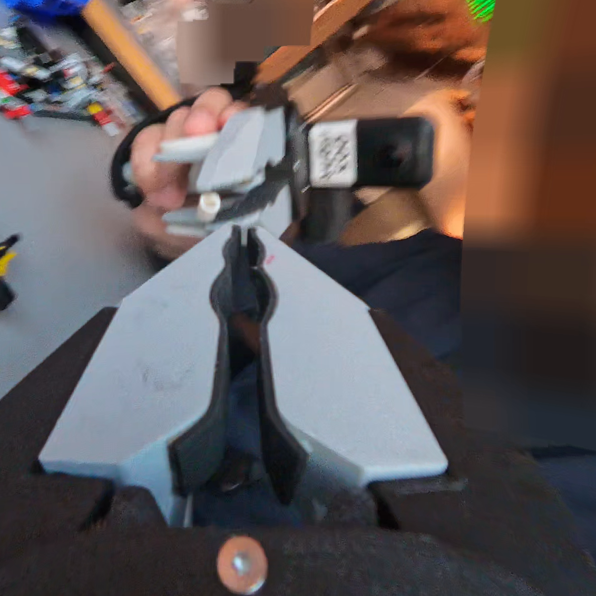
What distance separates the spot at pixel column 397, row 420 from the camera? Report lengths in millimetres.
About 75 millimetres.

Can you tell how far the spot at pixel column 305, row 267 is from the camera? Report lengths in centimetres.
Estimated at 11.0 centimetres.

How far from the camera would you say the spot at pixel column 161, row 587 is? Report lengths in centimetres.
4.9 centimetres.

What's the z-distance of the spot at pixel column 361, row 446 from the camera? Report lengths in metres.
About 0.071 metres.

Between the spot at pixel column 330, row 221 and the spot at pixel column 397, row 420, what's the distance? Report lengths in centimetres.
Estimated: 105.5 centimetres.

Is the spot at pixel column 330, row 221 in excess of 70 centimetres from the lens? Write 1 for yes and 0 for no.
1

